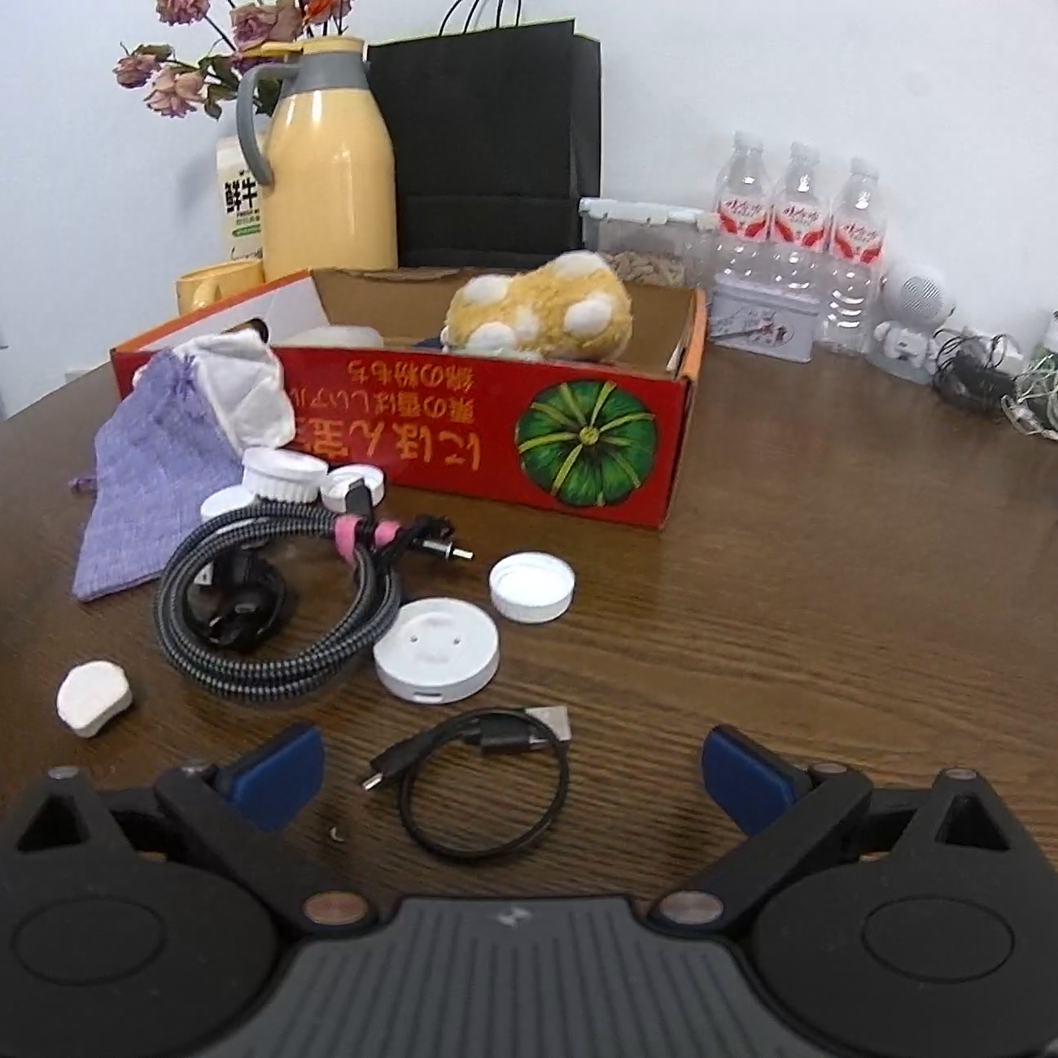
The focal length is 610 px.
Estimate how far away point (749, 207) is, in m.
0.498
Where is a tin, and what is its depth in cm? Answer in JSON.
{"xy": [763, 322], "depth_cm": 49.3}
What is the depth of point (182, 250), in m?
0.802
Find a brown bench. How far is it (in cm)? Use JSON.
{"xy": [800, 587], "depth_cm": 23.3}
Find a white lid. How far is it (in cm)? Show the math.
Position in the image: (531, 587)
Edge pixels: (488, 588), (574, 588)
Span in pixels = 574 − 488 = 86 px
Physical span ≈ 3.0 cm
Depth = focal length × physical span / span in pixels = 610 × 3.0 / 86 = 21.3 cm
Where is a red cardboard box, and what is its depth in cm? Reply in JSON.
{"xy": [483, 432], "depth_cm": 25.3}
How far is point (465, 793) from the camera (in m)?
0.160
